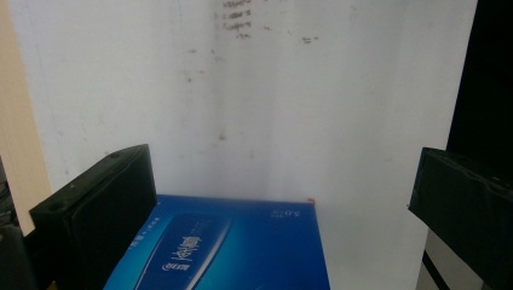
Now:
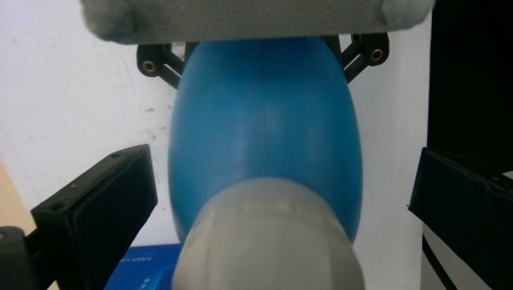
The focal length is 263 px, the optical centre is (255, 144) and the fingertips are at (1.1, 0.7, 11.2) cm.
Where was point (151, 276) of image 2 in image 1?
[163, 216]
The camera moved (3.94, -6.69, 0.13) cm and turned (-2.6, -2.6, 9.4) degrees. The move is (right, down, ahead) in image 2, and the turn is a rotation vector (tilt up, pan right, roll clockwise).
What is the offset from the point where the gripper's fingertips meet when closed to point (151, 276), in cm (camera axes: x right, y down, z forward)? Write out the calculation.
In image 1: (163, 216)
Lens distortion: small
Without the rotation = (163, 216) rotated by (2.6, 2.6, -9.4) degrees = (189, 215)
Shift in y = 215 - 276 = -61 px
Pixels from centre = 215 - 144 = 71 px
Depth = (focal length * move down - pixels from centre * move ahead) / shift = (263 * (-6.69) - 71 * 0.13) / (-61) = (-1759.47 - 9.23) / (-61) = -1768.7 / (-61) = 29.0 cm
Right of the camera = (x - centre x) * depth / focal length = (151 - 255) * 29.0 / 263 = -11.5 cm
Down from the camera = (y - centre y) * depth / focal length = (276 - 144) * 29.0 / 263 = 14.6 cm
From the fingertips = (right, down, depth) - fingertips = (-11.5, 14.6, 29.0) - (1.1, 0.7, 11.2) = (-12.6, 13.9, 17.8) cm
Between the fingers? no
